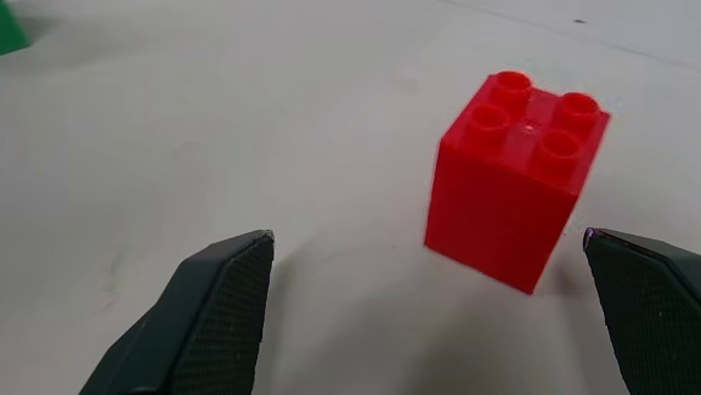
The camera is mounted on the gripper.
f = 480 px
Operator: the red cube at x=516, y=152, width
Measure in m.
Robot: 0.03 meters
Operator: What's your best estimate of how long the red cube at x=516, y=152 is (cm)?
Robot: 5 centimeters
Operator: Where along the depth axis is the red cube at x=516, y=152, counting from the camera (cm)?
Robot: 10 centimeters
